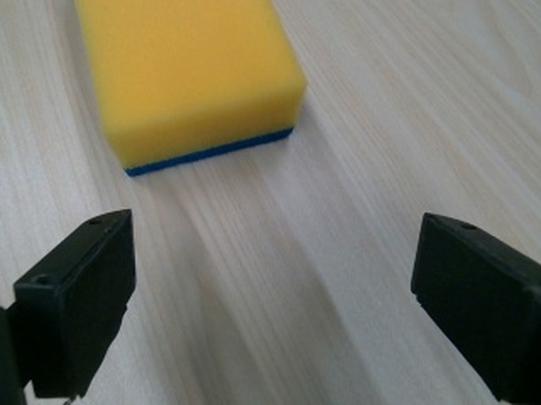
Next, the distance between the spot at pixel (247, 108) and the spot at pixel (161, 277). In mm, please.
approx. 67mm
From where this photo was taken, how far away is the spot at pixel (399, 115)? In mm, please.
approx. 166mm
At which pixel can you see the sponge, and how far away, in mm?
(188, 71), 121mm
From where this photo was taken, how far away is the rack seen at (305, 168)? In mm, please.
not found
